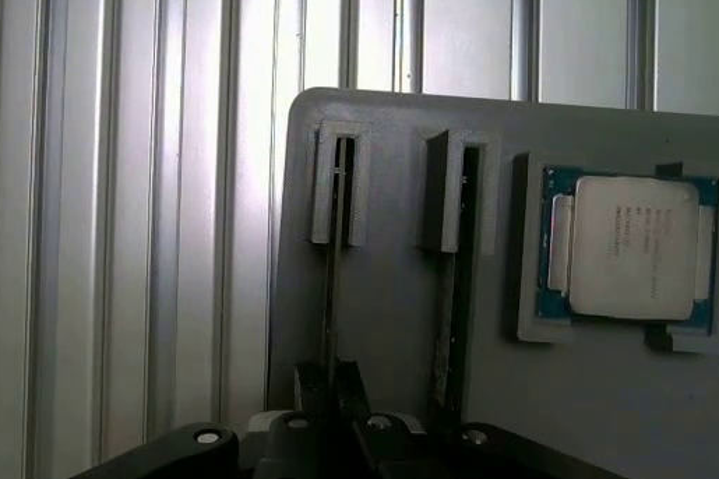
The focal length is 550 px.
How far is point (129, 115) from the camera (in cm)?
18.5
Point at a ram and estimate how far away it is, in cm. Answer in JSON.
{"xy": [331, 279], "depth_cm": 16.3}
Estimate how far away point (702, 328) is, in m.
0.165
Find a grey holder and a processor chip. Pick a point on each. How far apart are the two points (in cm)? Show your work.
Grey holder: at (395, 323), depth ≈ 17.6 cm
Processor chip: at (624, 247), depth ≈ 16.2 cm
Offset across the image ≈ 7.0 cm
Depth offset = 17.6 − 16.2 = 1.4 cm
Distance = √(offset across the image² + depth offset²) = √(7.0² + 1.4²) = 7.1 cm
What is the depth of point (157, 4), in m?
0.186
